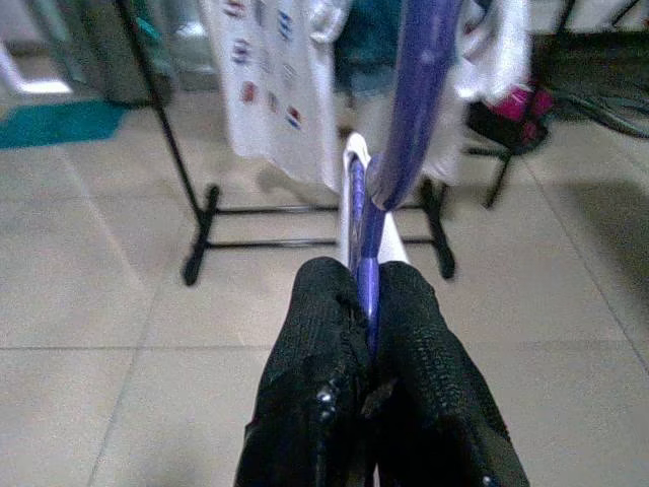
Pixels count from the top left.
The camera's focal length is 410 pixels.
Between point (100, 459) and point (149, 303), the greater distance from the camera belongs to point (149, 303).
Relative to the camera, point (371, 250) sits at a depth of 3.1 inches.
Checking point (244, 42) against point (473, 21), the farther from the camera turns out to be point (244, 42).
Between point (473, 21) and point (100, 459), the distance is 41.3 inches.
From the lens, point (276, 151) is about 37.3 inches away.
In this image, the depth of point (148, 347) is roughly 36.1 inches.
